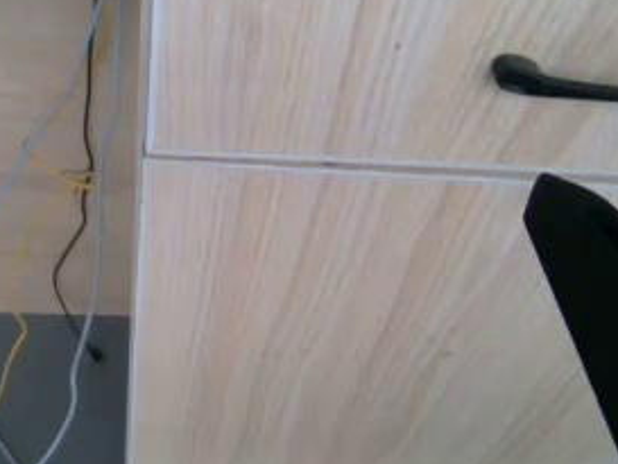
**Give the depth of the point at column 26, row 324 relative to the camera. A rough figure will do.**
122 centimeters

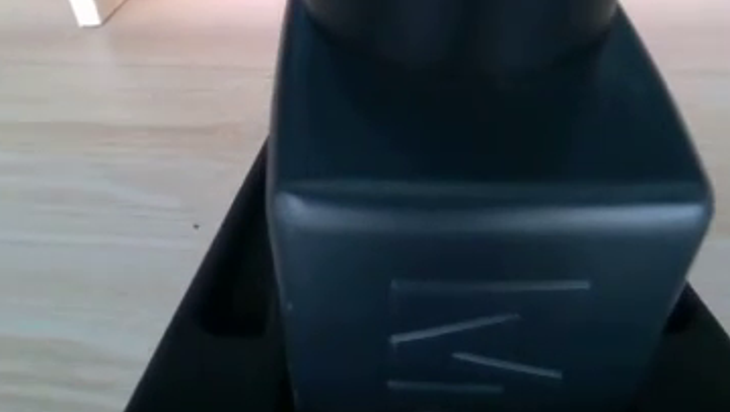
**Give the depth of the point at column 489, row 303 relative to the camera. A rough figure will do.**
6 centimeters

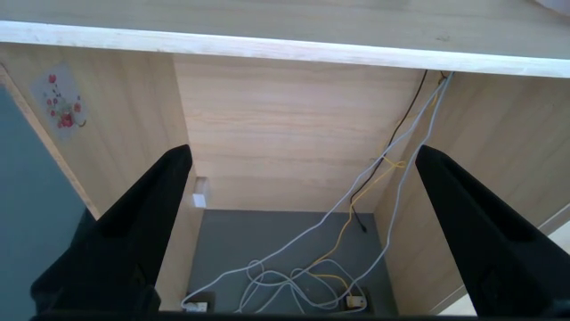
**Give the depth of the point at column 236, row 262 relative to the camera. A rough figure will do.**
113 centimeters

